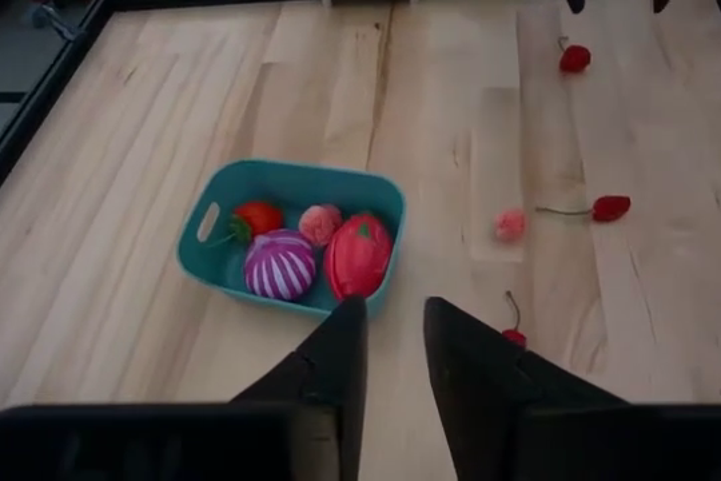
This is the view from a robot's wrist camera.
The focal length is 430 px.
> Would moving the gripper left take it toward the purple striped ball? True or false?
true
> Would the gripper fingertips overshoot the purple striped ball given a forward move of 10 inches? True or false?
true
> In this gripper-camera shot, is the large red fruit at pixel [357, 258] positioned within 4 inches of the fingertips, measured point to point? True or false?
false
